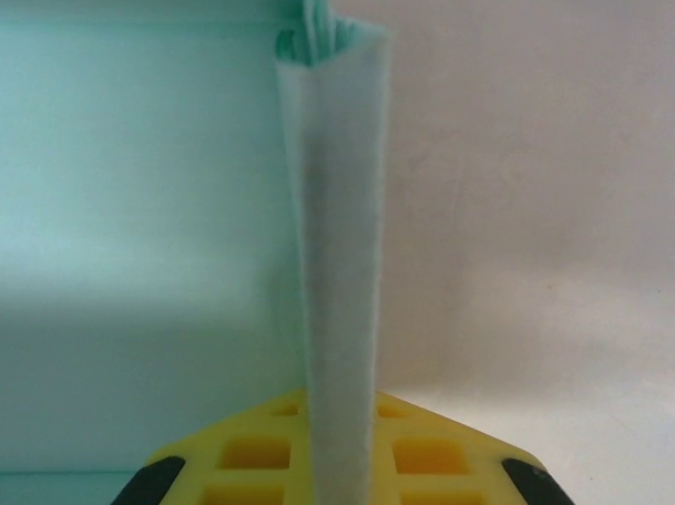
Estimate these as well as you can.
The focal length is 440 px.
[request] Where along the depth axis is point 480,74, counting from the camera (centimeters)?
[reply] Looks like 7.3 centimeters.
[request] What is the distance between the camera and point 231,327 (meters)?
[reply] Point 231,327 sits about 0.089 meters away.
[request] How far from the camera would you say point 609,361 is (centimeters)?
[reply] Point 609,361 sits about 9.5 centimeters away.
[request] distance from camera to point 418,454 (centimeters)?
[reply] Somewhere near 7.0 centimeters.
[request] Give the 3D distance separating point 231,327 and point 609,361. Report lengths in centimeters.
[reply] Close to 8.2 centimeters.
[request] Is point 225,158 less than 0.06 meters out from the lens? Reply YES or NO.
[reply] NO
